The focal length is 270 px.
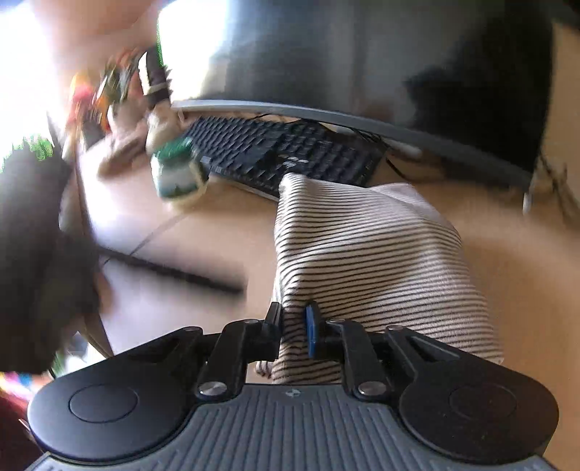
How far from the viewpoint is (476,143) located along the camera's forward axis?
7.89 inches

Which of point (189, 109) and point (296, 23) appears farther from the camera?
point (189, 109)

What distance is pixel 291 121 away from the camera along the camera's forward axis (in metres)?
0.418

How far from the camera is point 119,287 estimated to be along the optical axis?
10.80 inches

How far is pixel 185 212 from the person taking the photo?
0.365 m

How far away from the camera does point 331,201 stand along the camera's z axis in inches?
6.79

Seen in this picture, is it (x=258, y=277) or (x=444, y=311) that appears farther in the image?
(x=258, y=277)

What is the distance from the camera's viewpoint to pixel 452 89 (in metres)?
0.190

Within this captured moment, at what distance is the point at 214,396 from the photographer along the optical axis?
5.4cm

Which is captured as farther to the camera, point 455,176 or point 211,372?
point 455,176

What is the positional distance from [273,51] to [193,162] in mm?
198

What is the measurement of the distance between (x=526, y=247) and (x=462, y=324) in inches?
9.08

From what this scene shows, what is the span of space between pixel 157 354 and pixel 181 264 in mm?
240

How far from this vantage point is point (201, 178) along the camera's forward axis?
0.362 metres

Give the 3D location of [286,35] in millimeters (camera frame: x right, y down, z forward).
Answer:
(-14, -288, 279)

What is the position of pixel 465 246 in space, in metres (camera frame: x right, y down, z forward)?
(0.189, -0.004, 0.261)

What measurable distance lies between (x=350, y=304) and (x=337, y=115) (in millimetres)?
257
